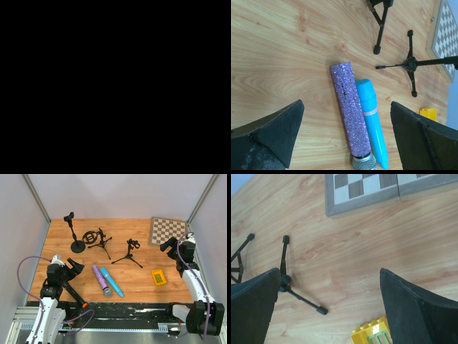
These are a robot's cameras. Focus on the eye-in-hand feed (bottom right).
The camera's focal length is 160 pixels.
Query: Determine if the end effector, advanced 30 cm along its pointing direction, would still be short of the chessboard at pixel x=388, y=177. (yes/no)
Result: No
Query: How far do the fingertips need to slide left or right to match up with the chessboard at pixel x=388, y=177 in cm? Count left as positive.
Result: -9.5
